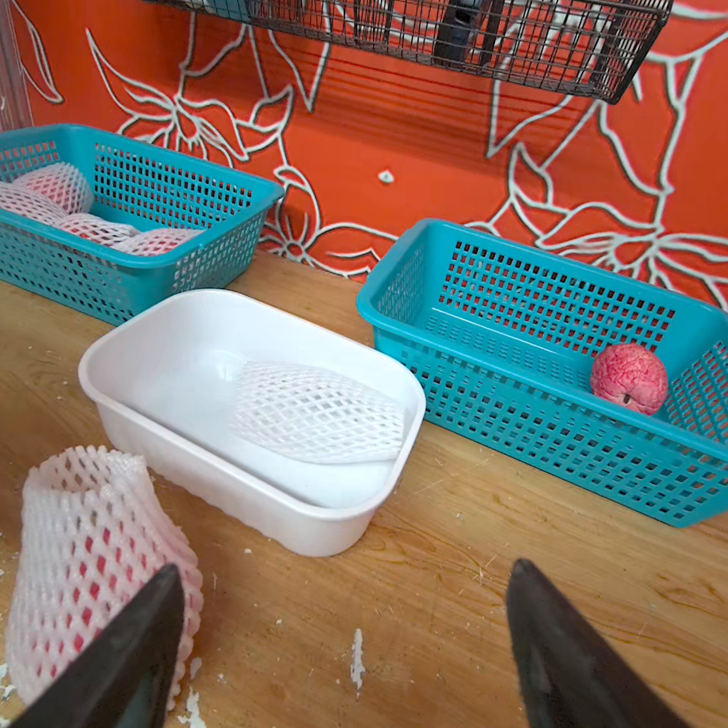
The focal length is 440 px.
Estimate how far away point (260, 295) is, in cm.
56.1
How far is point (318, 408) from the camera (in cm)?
35.3
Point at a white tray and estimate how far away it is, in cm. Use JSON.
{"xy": [159, 373], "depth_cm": 40.0}
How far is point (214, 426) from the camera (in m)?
0.379
